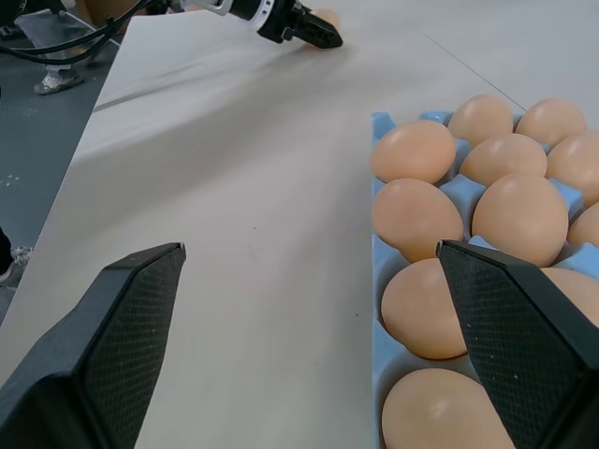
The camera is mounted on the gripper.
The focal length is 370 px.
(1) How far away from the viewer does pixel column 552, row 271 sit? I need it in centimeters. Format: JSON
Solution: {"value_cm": 15.4}
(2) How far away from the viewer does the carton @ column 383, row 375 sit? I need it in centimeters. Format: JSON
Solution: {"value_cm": 14.3}
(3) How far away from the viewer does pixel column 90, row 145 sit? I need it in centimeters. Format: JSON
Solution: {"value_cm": 33.5}
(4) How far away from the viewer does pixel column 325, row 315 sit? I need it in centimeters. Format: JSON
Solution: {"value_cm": 19.7}
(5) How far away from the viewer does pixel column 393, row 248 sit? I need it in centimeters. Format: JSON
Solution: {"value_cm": 18.2}
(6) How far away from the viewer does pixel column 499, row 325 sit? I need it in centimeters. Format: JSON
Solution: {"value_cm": 7.4}
